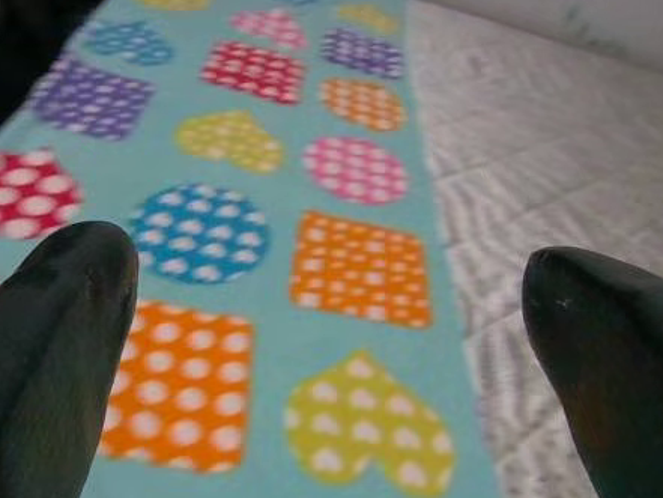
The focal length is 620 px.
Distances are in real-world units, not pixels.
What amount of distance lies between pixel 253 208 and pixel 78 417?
1.791 ft

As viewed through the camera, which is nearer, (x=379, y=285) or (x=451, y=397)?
(x=451, y=397)

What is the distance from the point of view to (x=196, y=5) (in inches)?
35.98

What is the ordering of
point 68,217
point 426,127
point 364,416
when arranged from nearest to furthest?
point 364,416 → point 68,217 → point 426,127

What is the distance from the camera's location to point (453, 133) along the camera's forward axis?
33.99 inches

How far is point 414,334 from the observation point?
547 millimetres

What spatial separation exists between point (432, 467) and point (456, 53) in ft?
2.727

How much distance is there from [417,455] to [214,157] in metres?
0.376

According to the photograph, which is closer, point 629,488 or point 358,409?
point 629,488

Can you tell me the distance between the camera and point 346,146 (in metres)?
0.757

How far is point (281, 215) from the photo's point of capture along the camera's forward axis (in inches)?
24.48

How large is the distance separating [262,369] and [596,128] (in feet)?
2.578

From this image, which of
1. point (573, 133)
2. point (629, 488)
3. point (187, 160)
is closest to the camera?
point (629, 488)

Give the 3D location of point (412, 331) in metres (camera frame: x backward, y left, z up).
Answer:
(-0.551, -0.072, -0.072)

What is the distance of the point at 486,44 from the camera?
3.854ft

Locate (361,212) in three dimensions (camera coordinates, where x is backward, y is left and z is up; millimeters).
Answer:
(-665, -32, 40)

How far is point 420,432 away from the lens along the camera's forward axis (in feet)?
1.543

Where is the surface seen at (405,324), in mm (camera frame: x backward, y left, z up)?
(-554, -65, -66)

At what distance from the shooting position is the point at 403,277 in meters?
0.603

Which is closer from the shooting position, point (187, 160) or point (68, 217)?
point (68, 217)

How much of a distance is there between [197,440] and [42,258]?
14.10 inches

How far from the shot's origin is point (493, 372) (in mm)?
544

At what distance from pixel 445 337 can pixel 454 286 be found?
77 millimetres
